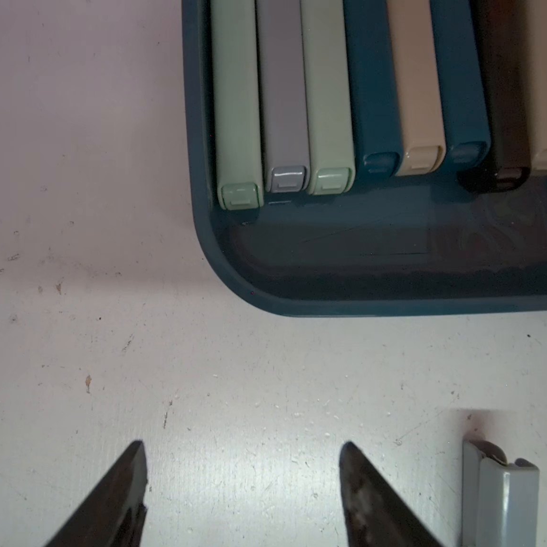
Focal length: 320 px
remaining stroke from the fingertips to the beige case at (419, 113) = 16.1 cm
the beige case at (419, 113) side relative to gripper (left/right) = Right
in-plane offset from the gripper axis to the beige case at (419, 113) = Right 11.5 cm, then up 8.5 cm
